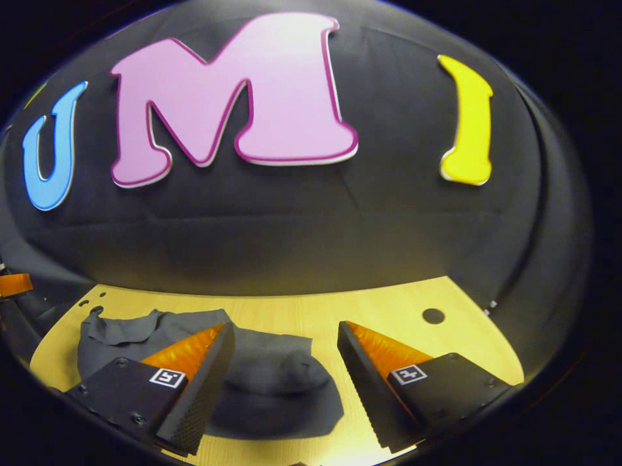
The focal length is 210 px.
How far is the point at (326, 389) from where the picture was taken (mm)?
approx. 214 millimetres
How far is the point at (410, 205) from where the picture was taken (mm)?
approx. 317 millimetres
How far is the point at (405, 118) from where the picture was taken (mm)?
approx. 226 millimetres
